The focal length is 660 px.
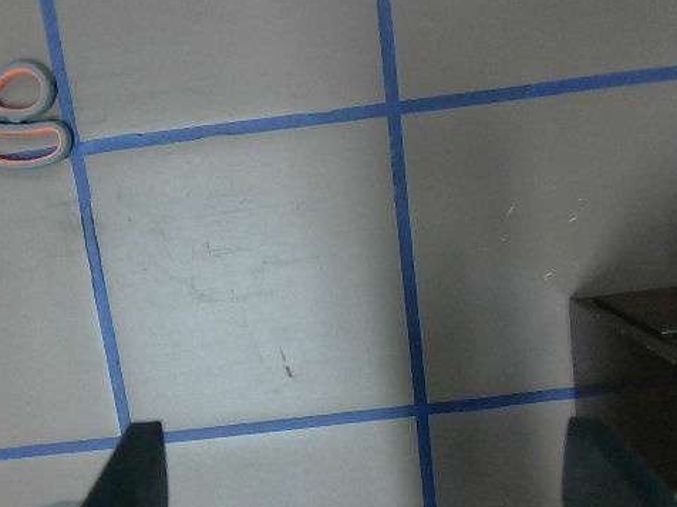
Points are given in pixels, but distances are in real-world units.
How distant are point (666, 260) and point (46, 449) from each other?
50.7 centimetres

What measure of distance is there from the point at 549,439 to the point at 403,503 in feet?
0.415

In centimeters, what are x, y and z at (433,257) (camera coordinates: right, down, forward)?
(7.2, 0.3, 50.7)

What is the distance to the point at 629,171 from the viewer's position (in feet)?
1.652

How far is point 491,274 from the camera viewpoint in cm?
50.9

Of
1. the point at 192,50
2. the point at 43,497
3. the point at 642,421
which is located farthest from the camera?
the point at 43,497

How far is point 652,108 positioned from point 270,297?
12.52 inches

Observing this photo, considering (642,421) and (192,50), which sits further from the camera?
(192,50)

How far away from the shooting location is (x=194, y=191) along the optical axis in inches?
19.60

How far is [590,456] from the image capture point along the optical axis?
12.9 cm

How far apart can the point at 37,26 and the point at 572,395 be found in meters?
0.497

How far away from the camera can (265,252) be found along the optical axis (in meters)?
0.504

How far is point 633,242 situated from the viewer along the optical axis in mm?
509

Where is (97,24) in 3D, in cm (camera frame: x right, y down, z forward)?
(-17.9, -17.0, 48.6)

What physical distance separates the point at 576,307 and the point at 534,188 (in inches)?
3.76

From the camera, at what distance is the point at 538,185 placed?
0.503 meters

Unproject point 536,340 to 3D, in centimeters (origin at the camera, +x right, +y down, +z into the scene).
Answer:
(15.3, 6.7, 51.5)

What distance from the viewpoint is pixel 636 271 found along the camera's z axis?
0.511 meters

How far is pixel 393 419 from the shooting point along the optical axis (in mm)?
518

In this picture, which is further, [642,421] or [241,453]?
[241,453]

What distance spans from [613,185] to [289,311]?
263mm

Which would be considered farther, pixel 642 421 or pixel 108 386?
pixel 108 386

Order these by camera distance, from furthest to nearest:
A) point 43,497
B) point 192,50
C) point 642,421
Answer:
1. point 43,497
2. point 192,50
3. point 642,421
